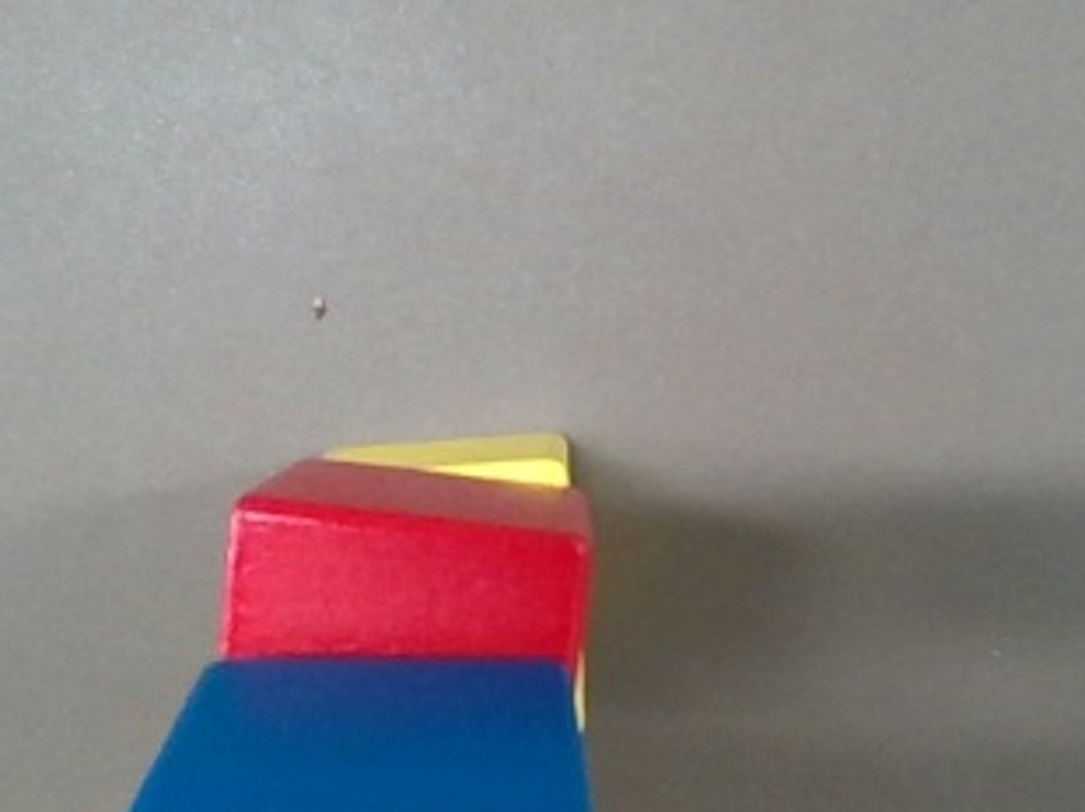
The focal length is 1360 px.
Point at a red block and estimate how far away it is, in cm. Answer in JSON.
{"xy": [358, 561], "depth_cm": 17.5}
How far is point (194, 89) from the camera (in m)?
0.277
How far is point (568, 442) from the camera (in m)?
0.278
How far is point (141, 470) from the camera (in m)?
0.284
